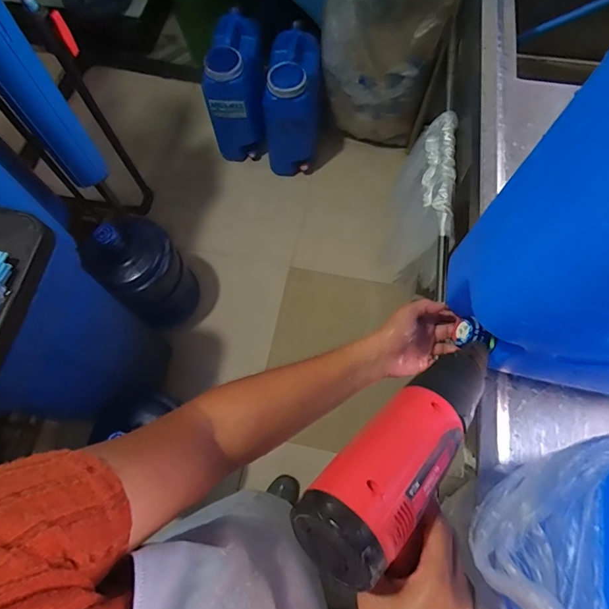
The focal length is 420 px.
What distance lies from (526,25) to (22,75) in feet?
3.975

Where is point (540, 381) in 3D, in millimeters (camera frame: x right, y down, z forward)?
(293, 95, 520)

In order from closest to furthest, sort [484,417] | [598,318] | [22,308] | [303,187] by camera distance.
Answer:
[598,318]
[484,417]
[22,308]
[303,187]

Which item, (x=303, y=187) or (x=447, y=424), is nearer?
(x=447, y=424)

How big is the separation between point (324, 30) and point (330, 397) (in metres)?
1.392

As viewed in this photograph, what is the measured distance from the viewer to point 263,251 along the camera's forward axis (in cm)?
179.8

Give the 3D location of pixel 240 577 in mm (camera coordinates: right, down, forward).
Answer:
(-46, 196, 301)

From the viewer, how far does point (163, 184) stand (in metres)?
1.758

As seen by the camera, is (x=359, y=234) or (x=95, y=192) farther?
(x=359, y=234)

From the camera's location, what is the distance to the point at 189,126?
1787 mm

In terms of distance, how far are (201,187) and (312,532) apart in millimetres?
1642

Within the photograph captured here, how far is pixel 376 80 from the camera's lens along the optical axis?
138.4 centimetres

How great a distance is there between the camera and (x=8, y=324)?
2.116 ft

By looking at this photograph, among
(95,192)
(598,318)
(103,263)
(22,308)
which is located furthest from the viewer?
(95,192)

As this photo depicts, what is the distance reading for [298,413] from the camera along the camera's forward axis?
1.431ft

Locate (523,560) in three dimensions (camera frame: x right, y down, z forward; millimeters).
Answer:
(169, 198, 324)

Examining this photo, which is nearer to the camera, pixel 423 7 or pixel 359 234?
pixel 423 7

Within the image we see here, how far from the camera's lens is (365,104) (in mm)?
1468

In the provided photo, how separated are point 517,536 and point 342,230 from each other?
1.574 metres

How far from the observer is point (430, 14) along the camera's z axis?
1.154m

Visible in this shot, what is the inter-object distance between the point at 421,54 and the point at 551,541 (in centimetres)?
132.5

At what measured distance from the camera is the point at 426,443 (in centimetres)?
32.1

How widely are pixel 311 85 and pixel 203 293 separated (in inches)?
32.18
